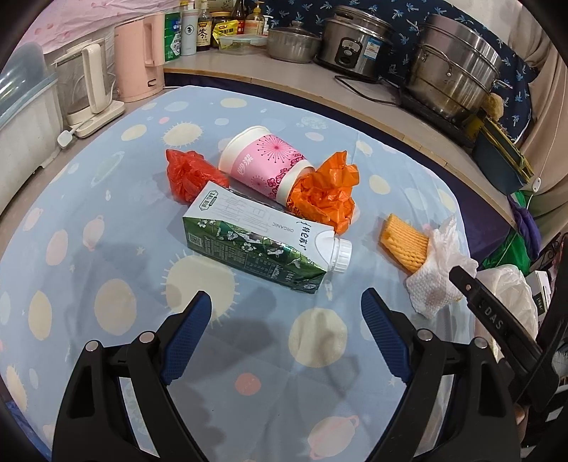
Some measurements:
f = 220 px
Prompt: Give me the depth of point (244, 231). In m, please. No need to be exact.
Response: 0.16 m.

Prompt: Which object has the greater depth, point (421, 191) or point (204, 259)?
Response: Point (421, 191).

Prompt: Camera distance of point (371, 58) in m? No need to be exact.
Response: 0.50 m.

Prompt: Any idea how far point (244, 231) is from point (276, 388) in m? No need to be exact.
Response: 0.12 m.

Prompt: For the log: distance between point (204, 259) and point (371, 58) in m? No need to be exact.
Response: 0.75 m.

